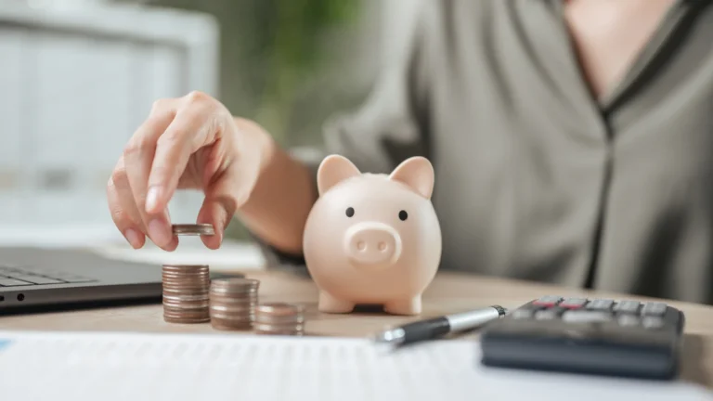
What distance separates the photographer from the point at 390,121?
3.65 feet

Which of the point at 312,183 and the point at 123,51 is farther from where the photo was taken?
the point at 123,51

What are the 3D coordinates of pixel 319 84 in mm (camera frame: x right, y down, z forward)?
(-97, -308, 1856)

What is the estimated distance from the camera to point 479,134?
1118 mm

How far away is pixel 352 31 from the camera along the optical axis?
186 cm

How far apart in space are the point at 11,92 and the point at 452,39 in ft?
2.60

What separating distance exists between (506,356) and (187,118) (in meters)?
0.32

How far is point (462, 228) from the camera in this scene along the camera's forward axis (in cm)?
113

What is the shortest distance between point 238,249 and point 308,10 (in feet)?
2.49

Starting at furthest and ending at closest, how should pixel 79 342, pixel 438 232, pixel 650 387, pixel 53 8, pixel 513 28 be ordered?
pixel 53 8 → pixel 513 28 → pixel 438 232 → pixel 79 342 → pixel 650 387

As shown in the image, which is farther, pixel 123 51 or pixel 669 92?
pixel 123 51

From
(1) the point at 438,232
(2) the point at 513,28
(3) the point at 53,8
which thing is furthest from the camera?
(3) the point at 53,8

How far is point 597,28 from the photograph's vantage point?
3.32ft

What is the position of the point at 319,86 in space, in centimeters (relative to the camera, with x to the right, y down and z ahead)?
(-10, -30, 186)

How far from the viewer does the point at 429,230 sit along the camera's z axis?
0.51 meters

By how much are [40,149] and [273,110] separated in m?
0.66

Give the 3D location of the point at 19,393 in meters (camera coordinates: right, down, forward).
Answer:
(-0.15, 0.08, 0.31)

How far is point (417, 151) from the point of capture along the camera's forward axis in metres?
1.13

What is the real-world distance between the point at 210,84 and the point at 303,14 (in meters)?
0.42

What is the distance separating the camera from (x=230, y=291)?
0.46 metres

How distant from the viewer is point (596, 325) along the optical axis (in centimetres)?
37

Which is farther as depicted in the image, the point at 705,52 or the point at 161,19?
the point at 161,19

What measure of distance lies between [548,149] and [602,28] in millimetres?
188
